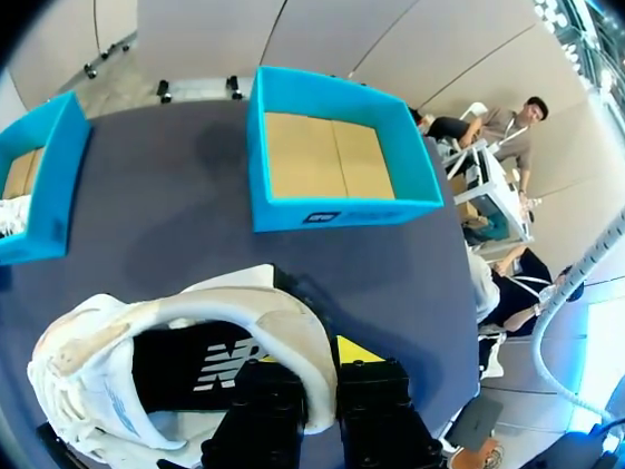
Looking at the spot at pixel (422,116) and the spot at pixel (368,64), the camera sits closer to the spot at pixel (368,64).
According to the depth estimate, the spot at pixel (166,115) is 16.0 inches from the camera.
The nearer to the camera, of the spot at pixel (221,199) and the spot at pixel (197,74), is the spot at pixel (221,199).
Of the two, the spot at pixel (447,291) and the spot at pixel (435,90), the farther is the spot at pixel (435,90).
